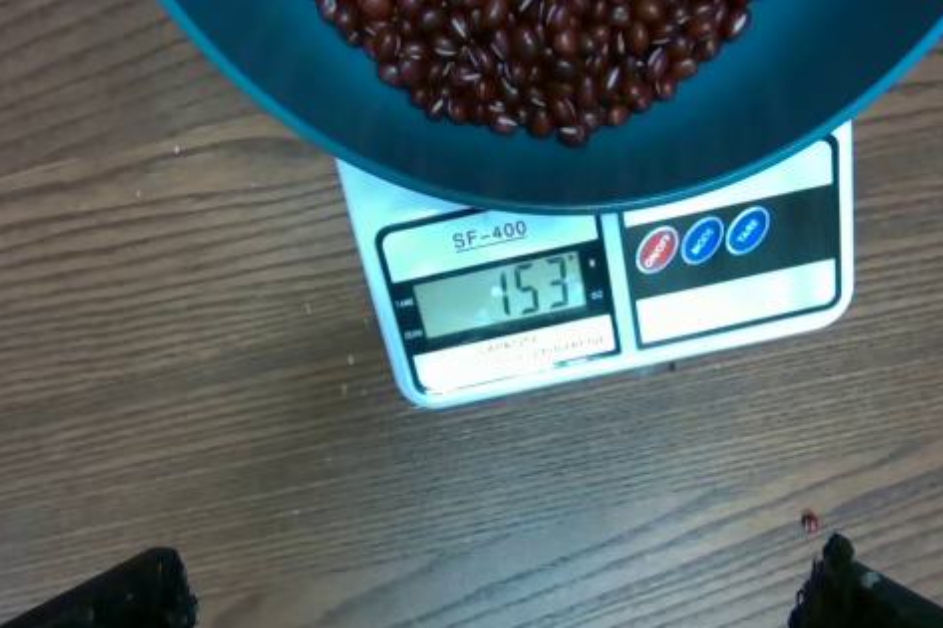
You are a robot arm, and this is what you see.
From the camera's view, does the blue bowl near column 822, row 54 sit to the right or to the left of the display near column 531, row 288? right
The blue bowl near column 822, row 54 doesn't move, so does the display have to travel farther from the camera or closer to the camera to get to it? closer
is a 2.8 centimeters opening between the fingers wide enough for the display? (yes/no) yes
